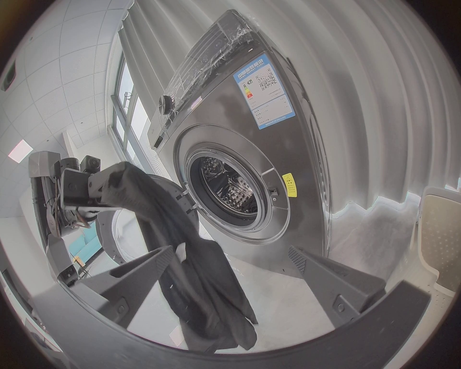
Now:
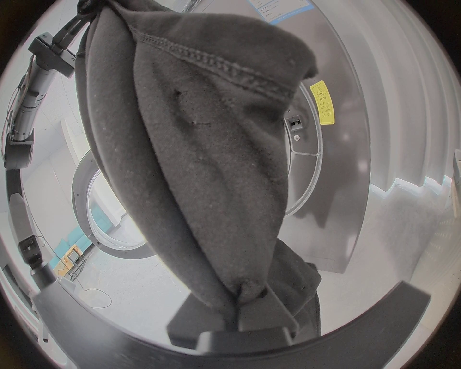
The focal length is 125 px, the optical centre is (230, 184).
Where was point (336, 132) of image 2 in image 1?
[298, 200]
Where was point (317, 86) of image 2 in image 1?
[287, 176]
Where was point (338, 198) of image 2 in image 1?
[304, 233]
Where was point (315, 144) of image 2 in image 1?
[285, 204]
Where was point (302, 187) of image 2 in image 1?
[281, 224]
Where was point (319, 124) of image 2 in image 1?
[287, 196]
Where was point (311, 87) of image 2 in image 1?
[283, 176]
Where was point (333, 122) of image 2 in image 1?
[295, 196]
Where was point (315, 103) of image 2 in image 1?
[285, 185]
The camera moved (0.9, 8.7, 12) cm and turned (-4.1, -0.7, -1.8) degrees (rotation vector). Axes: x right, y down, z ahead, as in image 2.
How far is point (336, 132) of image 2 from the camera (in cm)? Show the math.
In image 1: (298, 200)
Lens distortion: too large to triangulate
Depth by eye ≈ 12.2 cm
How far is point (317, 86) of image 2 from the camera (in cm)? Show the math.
In image 1: (287, 176)
Lens distortion: too large to triangulate
Depth by eye ≈ 10.5 cm
